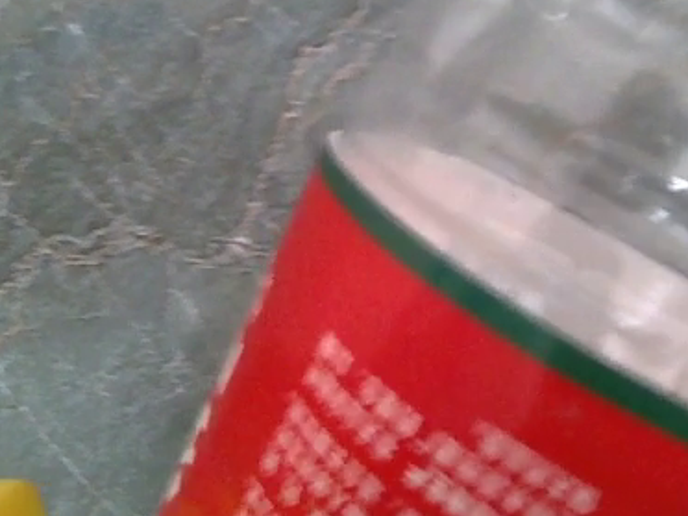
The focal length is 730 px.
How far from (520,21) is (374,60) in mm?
21

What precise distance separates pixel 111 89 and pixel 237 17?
0.024m

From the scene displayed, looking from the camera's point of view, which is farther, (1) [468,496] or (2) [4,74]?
(2) [4,74]

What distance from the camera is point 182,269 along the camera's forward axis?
0.386ft

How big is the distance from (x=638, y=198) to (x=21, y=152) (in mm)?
97

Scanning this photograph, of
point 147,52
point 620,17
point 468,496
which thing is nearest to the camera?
point 468,496

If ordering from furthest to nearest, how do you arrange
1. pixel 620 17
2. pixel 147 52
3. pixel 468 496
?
pixel 147 52 > pixel 620 17 > pixel 468 496

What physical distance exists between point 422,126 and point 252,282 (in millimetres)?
36

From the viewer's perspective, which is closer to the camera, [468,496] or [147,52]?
[468,496]

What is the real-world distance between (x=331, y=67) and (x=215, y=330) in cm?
4.6

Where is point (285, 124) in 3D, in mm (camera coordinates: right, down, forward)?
(-8, -20, 108)

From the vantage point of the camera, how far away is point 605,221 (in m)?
0.097

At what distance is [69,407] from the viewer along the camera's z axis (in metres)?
0.130

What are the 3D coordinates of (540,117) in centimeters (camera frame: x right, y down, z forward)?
(2.7, -1.9, 9.7)

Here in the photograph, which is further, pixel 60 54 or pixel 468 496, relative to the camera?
pixel 60 54

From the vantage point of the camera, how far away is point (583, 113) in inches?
3.74

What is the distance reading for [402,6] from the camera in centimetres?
9.9

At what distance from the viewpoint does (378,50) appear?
101mm

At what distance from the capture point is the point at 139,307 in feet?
0.399

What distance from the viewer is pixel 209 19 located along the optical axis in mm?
108

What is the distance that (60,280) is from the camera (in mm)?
125

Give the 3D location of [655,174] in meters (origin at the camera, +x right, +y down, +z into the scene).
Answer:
(0.042, -0.011, 0.094)

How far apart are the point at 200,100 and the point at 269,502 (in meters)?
0.070
